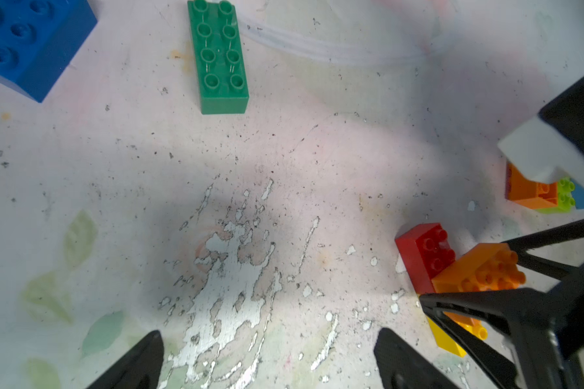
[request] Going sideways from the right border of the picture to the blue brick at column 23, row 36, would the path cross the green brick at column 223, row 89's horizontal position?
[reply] yes
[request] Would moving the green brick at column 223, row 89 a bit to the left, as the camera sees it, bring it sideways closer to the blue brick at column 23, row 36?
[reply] yes
